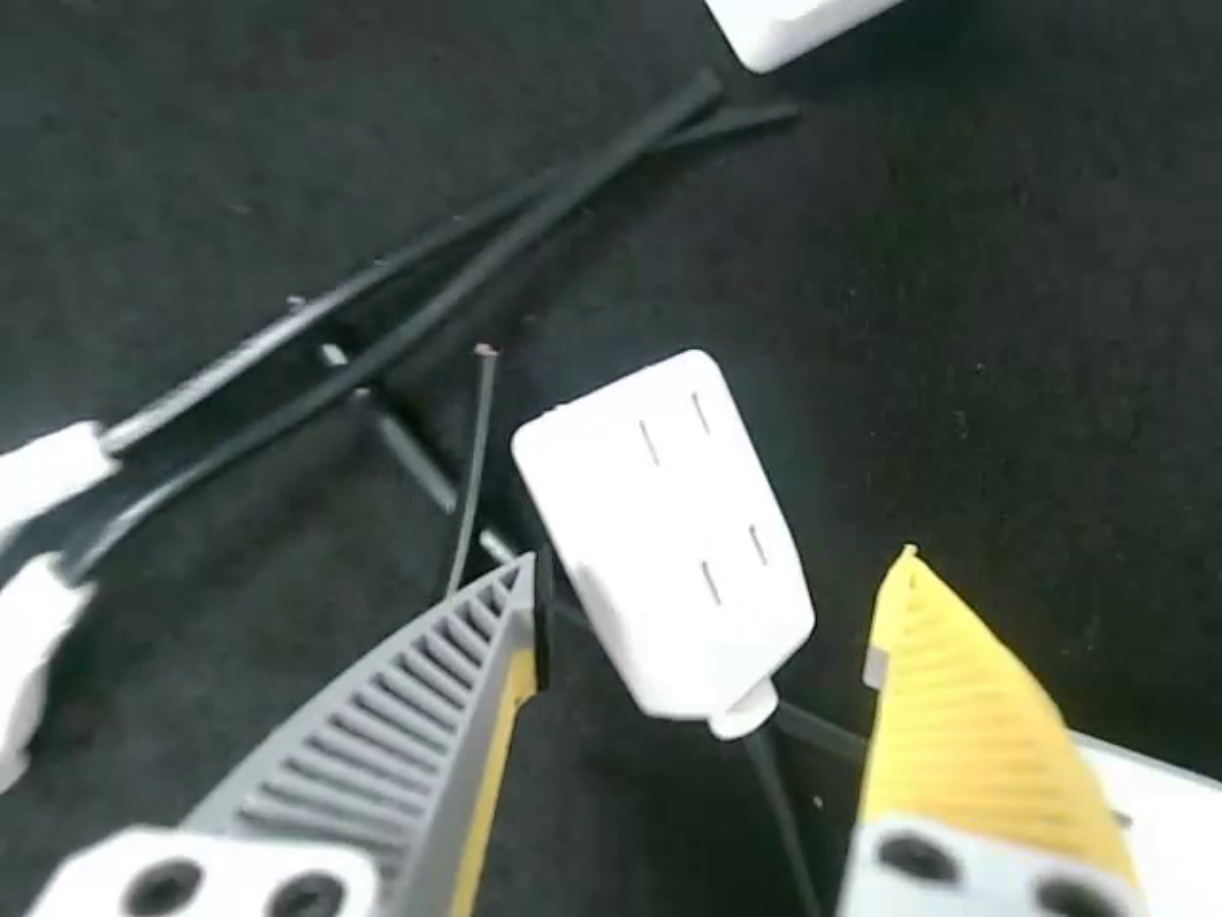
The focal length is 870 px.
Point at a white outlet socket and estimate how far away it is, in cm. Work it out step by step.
Position in the image: (669, 526)
Edge pixels: (605, 387), (754, 728)
Size in the image = √((754 - 605)² + (728 - 387)²) = 372 px
Physical size ≈ 5.8 cm
Distance = focal length × physical size / size in the image = 870 × 5.8 / 372 = 13.6 cm
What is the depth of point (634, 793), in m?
0.145
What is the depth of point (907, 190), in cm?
15.4
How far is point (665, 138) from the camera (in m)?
0.151
